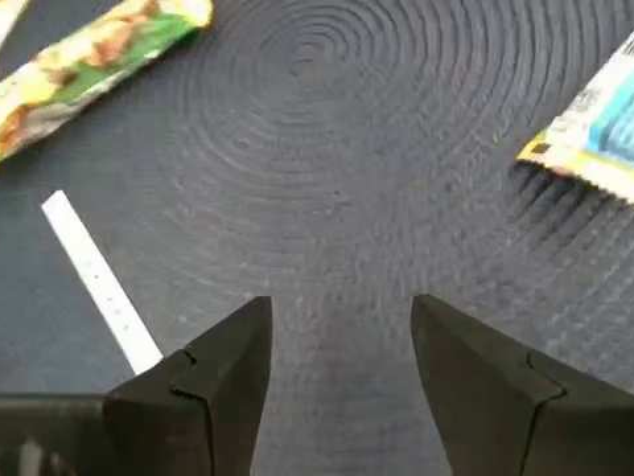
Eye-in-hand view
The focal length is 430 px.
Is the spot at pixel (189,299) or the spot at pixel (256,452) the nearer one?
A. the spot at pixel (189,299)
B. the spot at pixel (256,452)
B
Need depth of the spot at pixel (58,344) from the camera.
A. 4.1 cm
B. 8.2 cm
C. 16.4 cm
C
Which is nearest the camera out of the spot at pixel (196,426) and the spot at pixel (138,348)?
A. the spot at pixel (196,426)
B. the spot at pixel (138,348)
A
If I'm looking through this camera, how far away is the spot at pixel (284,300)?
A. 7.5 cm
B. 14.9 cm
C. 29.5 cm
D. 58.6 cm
B
